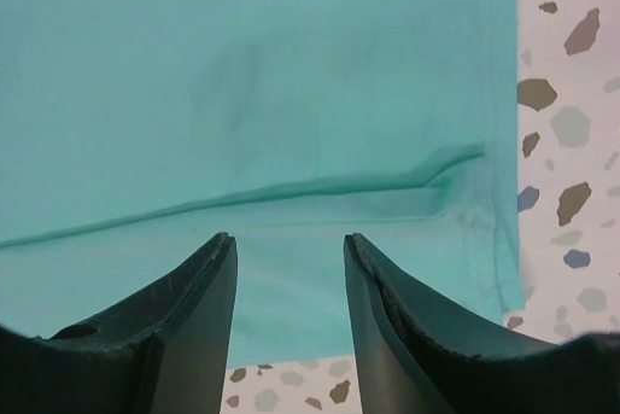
Along the tool's pointing axis, how far past the tip is the teal cloth at (x=279, y=70)? [cm]
11.5 cm.
Give the lateral move that would center the gripper on the teal cloth at (x=279, y=70). [cm]
Close to 0.6 cm left.
